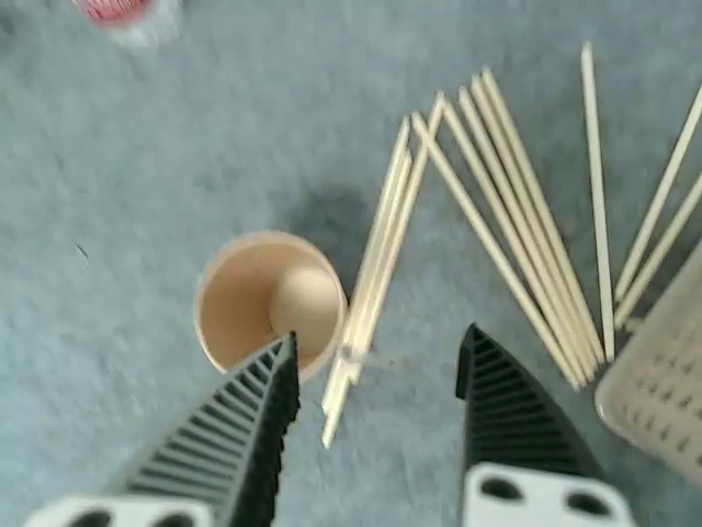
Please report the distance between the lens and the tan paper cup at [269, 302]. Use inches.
12.3 inches
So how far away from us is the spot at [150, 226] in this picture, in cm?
34.1 centimetres
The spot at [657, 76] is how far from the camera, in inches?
11.5 inches
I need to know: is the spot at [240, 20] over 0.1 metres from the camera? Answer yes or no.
Yes
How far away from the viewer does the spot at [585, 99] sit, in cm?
29.7 centimetres
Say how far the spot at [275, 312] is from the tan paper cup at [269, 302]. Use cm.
0.8 centimetres
